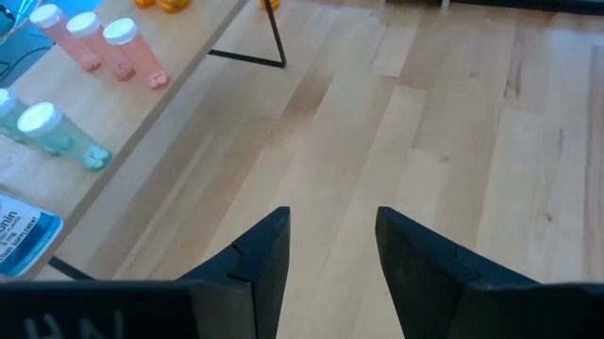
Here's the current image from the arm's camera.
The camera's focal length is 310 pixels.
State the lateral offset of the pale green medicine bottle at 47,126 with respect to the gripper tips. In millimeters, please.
left: 192 mm
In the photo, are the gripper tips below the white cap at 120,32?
yes
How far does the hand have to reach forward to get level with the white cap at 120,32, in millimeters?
177 mm
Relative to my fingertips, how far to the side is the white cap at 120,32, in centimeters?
left: 16.3 cm
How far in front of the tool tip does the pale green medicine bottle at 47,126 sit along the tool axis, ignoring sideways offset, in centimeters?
11.3 cm
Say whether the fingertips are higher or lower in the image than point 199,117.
lower
